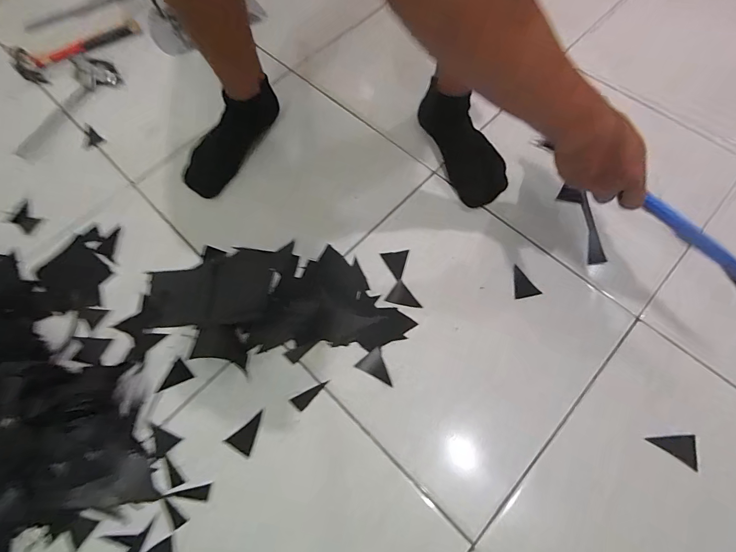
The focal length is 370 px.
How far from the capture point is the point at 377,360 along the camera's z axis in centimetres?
53.6

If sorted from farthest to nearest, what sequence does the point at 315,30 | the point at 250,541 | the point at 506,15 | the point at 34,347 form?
1. the point at 315,30
2. the point at 34,347
3. the point at 250,541
4. the point at 506,15

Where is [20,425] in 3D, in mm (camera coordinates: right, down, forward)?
(-422, 182, 448)

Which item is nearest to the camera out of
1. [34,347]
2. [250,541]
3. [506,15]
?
[506,15]

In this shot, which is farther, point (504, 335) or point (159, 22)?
point (159, 22)

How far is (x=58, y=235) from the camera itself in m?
0.644

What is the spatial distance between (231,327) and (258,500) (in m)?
0.239

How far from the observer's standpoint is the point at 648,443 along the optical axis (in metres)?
0.479

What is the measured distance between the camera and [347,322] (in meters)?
0.566

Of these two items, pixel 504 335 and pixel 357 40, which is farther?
pixel 357 40

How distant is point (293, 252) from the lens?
615mm

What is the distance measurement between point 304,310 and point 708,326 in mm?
582

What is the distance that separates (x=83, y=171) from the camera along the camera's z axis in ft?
2.280

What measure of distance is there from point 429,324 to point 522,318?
143 mm

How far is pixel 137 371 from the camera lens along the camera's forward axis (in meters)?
0.546

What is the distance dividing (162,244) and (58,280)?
6.82 inches

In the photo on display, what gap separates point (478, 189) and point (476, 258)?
0.414 ft

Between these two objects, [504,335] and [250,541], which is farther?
[504,335]

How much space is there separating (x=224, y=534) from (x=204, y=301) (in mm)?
318

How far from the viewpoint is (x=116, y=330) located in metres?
0.573

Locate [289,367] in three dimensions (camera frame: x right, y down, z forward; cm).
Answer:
(-11.5, 13.4, 54.2)

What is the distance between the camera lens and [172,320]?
57.5 centimetres

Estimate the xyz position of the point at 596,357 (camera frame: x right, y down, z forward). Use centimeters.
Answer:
(33.3, 11.8, 53.4)
